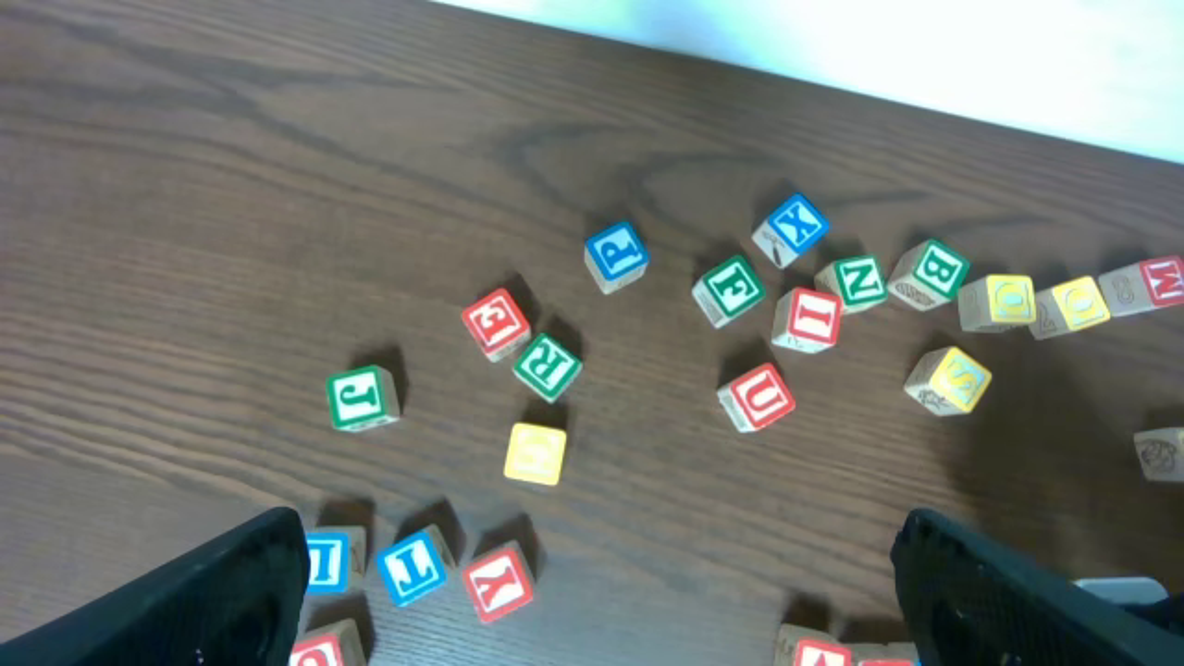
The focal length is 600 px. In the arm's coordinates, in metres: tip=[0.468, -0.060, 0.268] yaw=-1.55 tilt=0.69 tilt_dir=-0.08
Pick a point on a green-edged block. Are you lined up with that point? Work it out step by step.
Green-edged block: at (548, 367)
Spot straight below the gripper: (557, 492)
Error right in the image: about -0.007 m
Error up in the image: about 0.070 m
Image right, in the arm's axes = (cos(yaw), sin(yaw)) = (cos(-1.55), sin(-1.55)) = (0.021, -1.000)
Image up, in the arm's axes = (-sin(yaw), cos(yaw)) = (1.000, 0.021)
Move = error right * image right + error up * image up = -0.007 * (0.021, -1.000) + 0.070 * (1.000, 0.021) = (0.070, 0.008) m
Target = tip + move = (0.468, -0.060) + (0.070, 0.008) = (0.538, -0.052) m
Distance to move = sqrt(0.070^2 + 0.008^2) = 0.070 m
Lined up (within 0.02 m)? 0.070 >= 0.02, so no
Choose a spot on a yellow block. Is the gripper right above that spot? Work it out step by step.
Yellow block: at (537, 443)
Spot straight below the gripper: (557, 492)
Error right in the image: about -0.012 m
Error up in the image: about 0.027 m
Image right, in the arm's axes = (cos(yaw), sin(yaw)) = (cos(-1.55), sin(-1.55)) = (0.021, -1.000)
Image up, in the arm's axes = (-sin(yaw), cos(yaw)) = (1.000, 0.021)
Move = error right * image right + error up * image up = -0.012 * (0.021, -1.000) + 0.027 * (1.000, 0.021) = (0.027, 0.013) m
Target = tip + move = (0.468, -0.060) + (0.027, 0.013) = (0.495, -0.047) m
Distance to move = sqrt(0.027^2 + 0.013^2) = 0.030 m
Lined up (within 0.02 m)? 0.030 >= 0.02, so no
